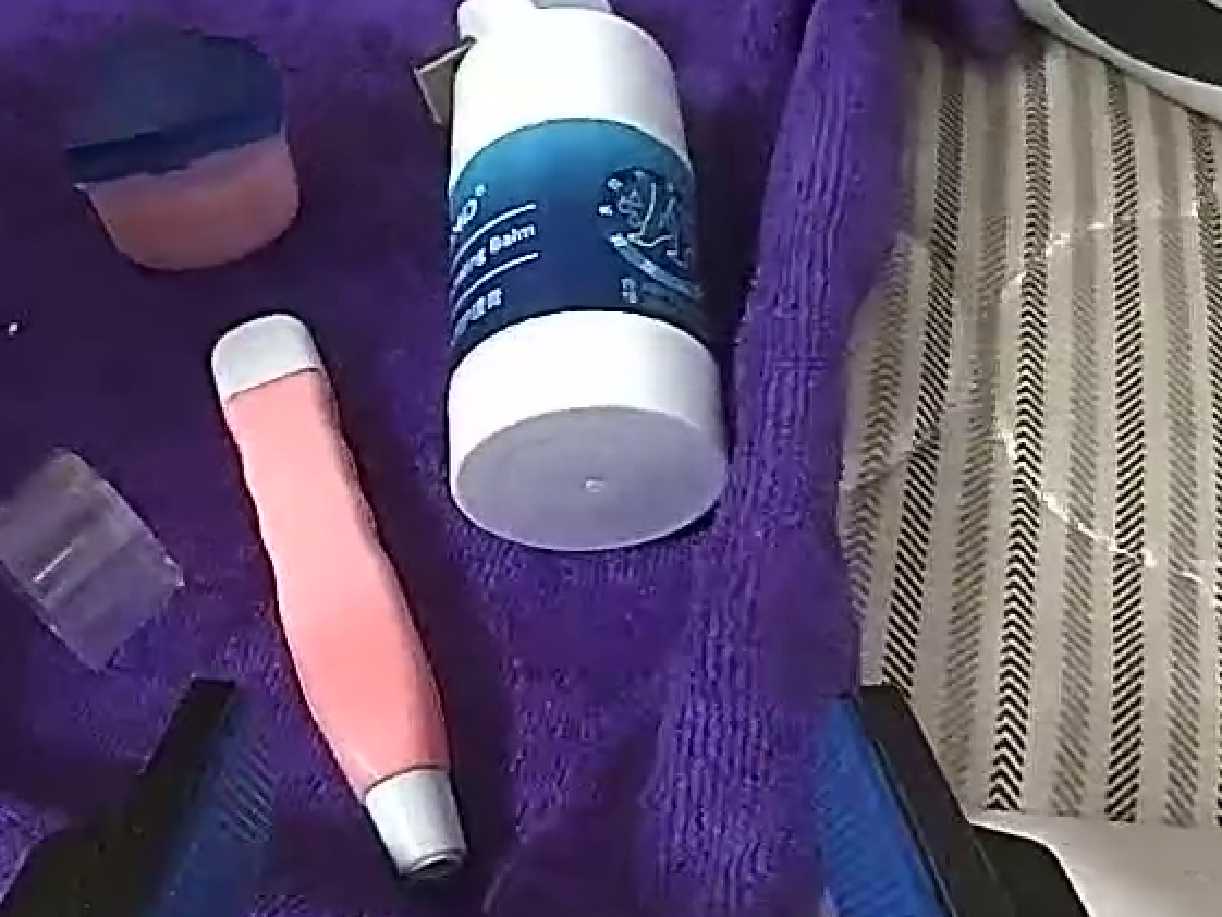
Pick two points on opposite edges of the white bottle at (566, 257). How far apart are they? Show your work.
Physical size ~ 3.2 cm
Endpoints: (449, 257), (695, 257)
Apparent size = 695 - 449 = 246 px
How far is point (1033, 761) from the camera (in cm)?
16.3
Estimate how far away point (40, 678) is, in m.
0.182
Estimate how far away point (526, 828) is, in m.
0.161
